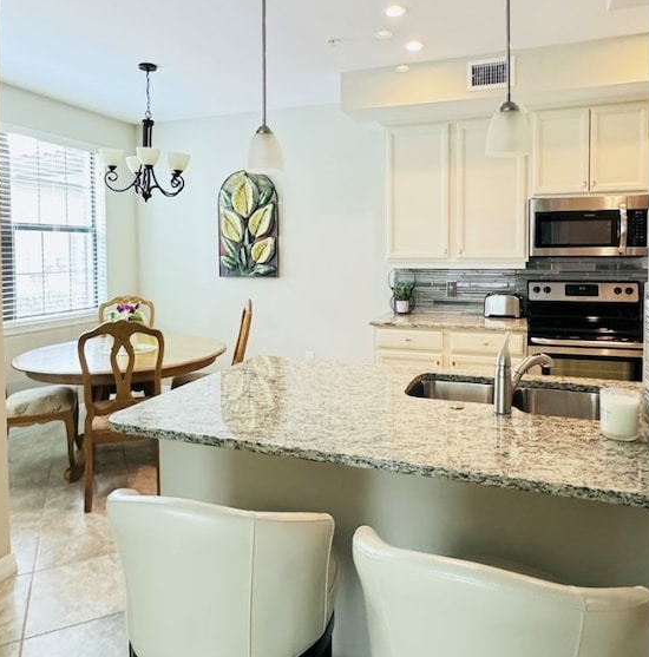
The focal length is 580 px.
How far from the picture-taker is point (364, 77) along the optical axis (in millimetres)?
4042

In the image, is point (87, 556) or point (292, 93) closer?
point (87, 556)

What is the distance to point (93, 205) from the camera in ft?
17.9

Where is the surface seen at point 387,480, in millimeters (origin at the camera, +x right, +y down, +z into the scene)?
(186, 447, 1679)

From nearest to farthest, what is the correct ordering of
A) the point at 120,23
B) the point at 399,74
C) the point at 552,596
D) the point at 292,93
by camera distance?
the point at 552,596
the point at 120,23
the point at 399,74
the point at 292,93

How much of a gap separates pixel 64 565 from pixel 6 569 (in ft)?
0.76

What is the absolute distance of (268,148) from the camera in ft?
7.49

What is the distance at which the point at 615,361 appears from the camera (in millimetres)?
3647

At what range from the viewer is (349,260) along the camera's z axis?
5024 millimetres

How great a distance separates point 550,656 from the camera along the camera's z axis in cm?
93

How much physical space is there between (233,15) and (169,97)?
183 centimetres

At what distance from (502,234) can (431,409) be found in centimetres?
259

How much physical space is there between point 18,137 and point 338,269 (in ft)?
9.04

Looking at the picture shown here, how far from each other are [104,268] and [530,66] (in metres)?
4.07

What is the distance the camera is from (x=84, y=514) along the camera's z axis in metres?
3.15

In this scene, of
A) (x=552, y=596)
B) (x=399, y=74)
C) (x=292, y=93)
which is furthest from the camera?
(x=292, y=93)

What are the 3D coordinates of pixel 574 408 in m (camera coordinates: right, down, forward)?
(0.90, 0.29, 2.04)

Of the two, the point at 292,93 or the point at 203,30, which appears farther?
the point at 292,93

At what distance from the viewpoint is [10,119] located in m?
4.51

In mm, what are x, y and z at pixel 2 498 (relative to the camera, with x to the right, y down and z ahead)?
(-1405, 743, 2525)

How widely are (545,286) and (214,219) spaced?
3.15 meters

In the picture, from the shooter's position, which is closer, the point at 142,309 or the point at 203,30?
the point at 203,30

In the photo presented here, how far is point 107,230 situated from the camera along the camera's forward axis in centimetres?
557
